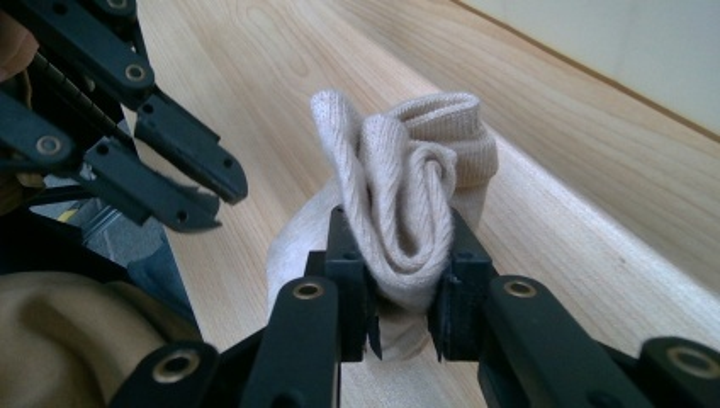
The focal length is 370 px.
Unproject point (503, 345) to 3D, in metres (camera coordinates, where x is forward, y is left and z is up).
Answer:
(0.061, -0.024, -0.024)

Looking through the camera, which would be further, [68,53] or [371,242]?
[68,53]

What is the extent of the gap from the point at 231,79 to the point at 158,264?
0.535 feet

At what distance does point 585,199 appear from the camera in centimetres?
13.8

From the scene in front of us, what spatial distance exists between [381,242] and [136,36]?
10.5 centimetres

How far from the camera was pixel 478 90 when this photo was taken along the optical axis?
0.175 meters

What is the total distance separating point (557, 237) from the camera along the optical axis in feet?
0.449

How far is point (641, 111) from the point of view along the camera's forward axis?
5.62 inches

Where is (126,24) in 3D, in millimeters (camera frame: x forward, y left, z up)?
(111, 71, 54)

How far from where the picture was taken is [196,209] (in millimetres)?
109

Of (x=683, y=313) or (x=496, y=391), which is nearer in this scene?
(x=496, y=391)

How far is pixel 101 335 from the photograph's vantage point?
0.213 m

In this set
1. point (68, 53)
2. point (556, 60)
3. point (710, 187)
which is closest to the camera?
point (68, 53)

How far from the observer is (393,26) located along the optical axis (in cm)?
21.3

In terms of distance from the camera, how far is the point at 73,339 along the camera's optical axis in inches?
8.28

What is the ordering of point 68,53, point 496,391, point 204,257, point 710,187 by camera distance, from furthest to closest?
point 204,257 → point 710,187 → point 68,53 → point 496,391

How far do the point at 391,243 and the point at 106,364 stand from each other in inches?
8.38

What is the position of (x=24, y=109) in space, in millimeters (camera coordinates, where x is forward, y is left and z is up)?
(94, 86, 24)

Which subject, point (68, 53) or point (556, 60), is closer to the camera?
point (68, 53)

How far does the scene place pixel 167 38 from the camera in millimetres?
310

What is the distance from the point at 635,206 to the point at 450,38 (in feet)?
0.392

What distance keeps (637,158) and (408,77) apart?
109 mm

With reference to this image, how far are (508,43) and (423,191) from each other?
0.136m
